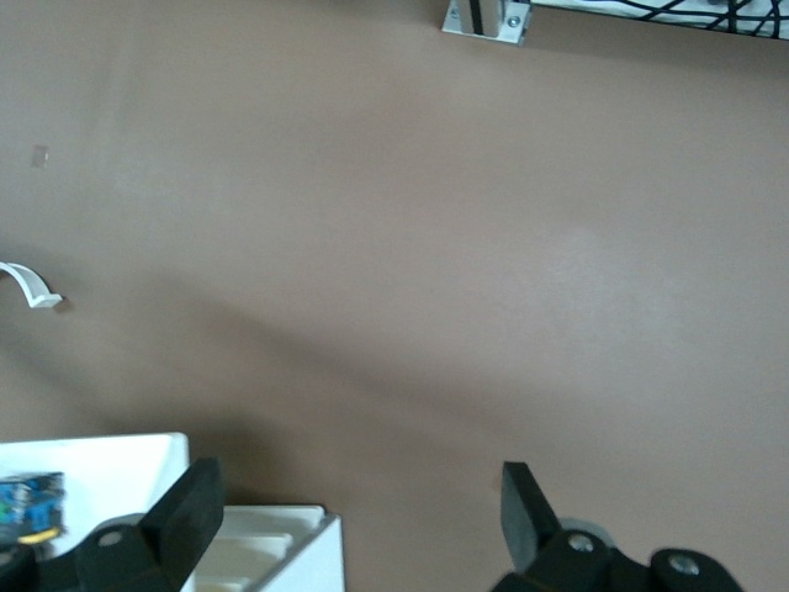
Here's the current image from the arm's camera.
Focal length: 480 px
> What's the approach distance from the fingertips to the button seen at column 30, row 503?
approx. 12.6cm
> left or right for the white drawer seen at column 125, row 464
left
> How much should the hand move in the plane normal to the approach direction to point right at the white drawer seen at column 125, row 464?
16.3cm left; 6.3cm down
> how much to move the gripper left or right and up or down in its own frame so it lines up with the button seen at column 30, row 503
21.8cm left; 8.4cm down
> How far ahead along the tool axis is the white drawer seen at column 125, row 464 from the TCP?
approx. 13.6cm
